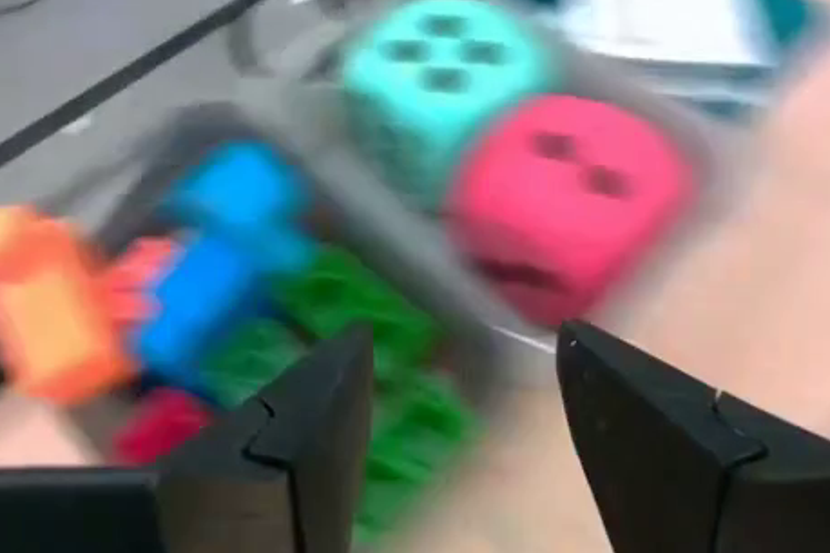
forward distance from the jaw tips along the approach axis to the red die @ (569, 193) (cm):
13.5
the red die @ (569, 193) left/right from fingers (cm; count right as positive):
5.6
